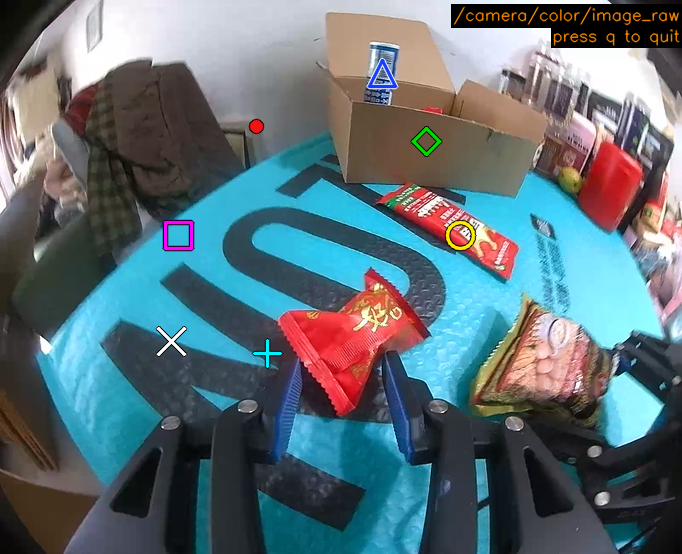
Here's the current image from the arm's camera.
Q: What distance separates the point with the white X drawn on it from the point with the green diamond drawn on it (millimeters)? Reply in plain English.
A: That's roughly 260 millimetres.
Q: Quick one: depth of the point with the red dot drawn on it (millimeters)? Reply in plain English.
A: Close to 721 millimetres.
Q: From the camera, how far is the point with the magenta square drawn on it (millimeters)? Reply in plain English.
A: Its depth is about 178 millimetres.
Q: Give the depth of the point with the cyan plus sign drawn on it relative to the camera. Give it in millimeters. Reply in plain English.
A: The camera is 134 millimetres from the point with the cyan plus sign drawn on it.
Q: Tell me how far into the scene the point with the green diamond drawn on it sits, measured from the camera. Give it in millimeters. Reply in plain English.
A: 209 millimetres.
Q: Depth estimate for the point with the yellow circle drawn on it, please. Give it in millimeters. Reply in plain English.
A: 192 millimetres or so.
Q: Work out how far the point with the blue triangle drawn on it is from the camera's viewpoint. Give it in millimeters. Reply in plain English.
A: The point with the blue triangle drawn on it sits about 185 millimetres away.
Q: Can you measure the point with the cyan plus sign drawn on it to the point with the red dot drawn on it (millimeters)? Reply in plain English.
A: Roughly 855 millimetres.
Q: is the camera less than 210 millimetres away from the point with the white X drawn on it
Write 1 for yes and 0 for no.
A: 1
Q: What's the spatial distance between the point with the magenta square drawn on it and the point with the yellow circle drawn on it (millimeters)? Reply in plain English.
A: It's about 228 millimetres.
